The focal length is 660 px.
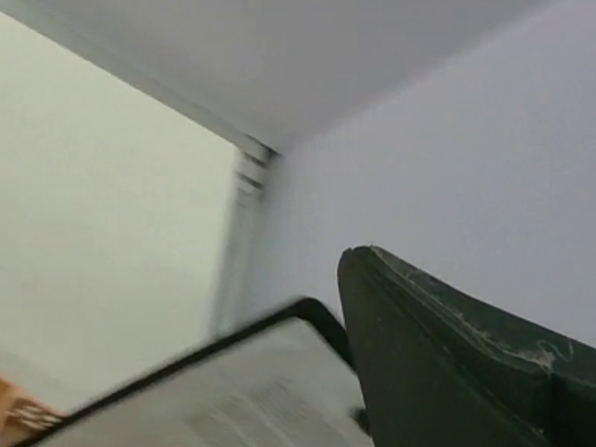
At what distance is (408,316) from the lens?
0.379ft

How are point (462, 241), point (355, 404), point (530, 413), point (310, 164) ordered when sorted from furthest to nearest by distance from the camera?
point (310, 164) > point (462, 241) > point (355, 404) > point (530, 413)

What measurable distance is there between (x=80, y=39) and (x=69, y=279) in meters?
0.252

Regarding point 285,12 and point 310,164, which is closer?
point 285,12

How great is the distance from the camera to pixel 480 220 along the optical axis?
0.530m

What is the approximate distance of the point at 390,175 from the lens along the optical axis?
2.065ft

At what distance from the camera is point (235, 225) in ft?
2.303

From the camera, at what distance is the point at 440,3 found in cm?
57.6

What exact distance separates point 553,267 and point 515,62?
188mm

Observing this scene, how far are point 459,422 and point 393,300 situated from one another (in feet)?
0.093

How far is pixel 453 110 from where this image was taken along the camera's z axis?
1.968 feet

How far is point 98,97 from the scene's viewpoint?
0.621 m

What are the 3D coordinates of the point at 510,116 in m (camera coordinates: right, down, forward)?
(0.164, -0.086, 0.549)

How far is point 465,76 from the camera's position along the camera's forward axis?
1.989 ft

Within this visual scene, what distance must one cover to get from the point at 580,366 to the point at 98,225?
0.538m

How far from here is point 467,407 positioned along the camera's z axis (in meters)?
0.096

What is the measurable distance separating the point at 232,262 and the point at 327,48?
0.236 m

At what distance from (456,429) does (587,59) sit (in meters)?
0.481

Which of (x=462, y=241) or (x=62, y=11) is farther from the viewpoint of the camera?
(x=62, y=11)

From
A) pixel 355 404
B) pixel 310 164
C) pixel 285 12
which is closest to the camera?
pixel 355 404

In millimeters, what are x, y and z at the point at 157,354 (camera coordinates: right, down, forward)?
(-126, 117, 579)

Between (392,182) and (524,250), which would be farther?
(392,182)

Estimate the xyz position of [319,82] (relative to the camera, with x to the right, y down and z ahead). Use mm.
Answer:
(20, -145, 673)
